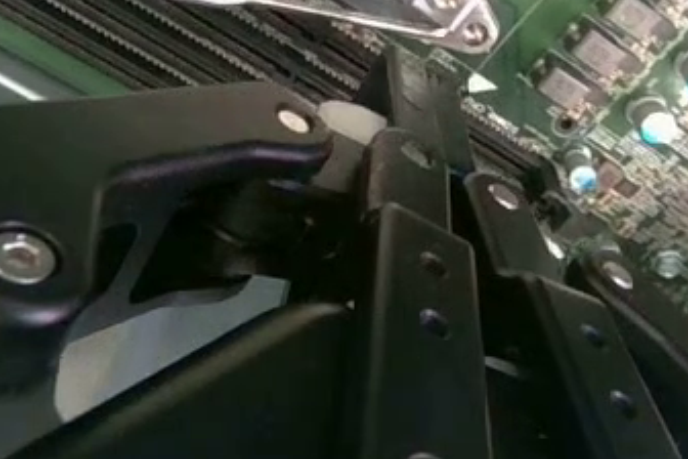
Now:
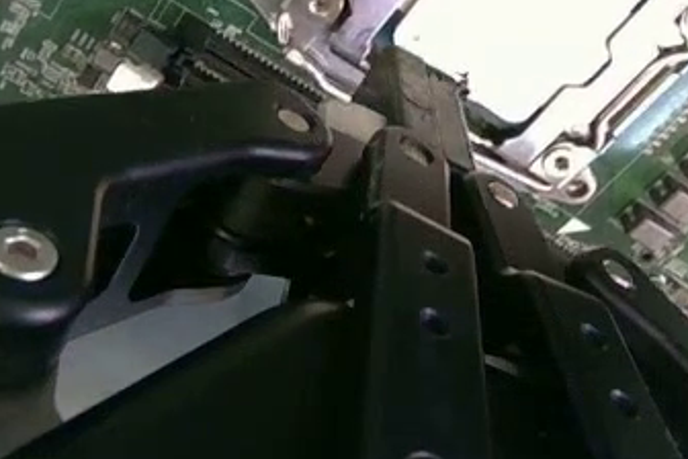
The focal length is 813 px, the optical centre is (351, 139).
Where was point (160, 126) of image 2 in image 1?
on the gripper
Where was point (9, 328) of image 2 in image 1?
on the gripper
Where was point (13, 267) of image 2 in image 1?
on the gripper
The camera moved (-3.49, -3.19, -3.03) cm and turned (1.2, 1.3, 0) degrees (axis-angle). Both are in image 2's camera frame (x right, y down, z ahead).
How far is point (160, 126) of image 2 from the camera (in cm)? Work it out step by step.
Match in image 1: it moves with the camera, so can't triangulate
Depth by eye: about 9.7 cm
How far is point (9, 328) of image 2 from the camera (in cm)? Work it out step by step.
Match in image 1: it moves with the camera, so can't triangulate
Depth by eye: about 6.7 cm
